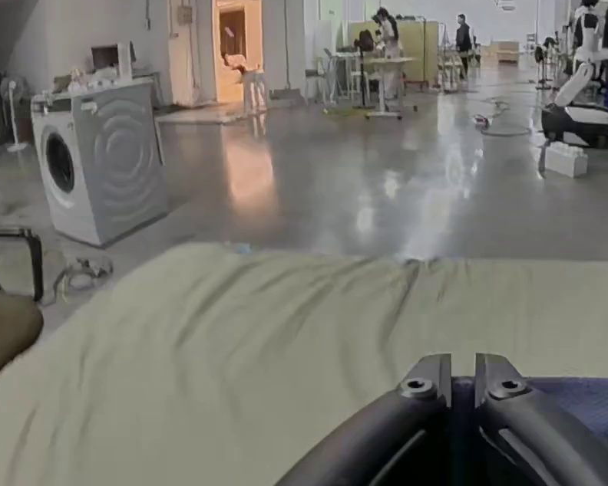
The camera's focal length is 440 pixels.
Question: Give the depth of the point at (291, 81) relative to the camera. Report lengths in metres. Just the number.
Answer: 6.87

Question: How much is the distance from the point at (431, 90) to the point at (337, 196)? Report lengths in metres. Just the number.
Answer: 4.51

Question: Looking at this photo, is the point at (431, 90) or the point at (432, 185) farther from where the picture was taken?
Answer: point at (431, 90)

